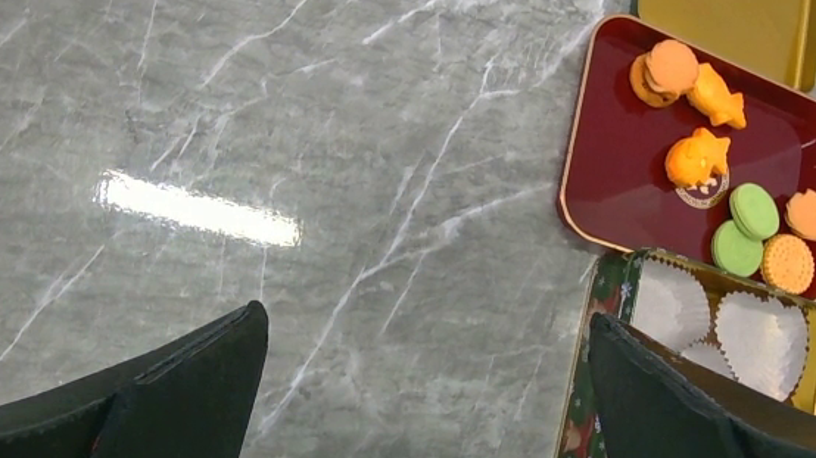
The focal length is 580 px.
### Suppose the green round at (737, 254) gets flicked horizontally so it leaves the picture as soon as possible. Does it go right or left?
right

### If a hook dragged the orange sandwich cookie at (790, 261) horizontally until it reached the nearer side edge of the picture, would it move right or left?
right

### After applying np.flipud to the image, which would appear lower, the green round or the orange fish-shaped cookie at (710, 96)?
the orange fish-shaped cookie

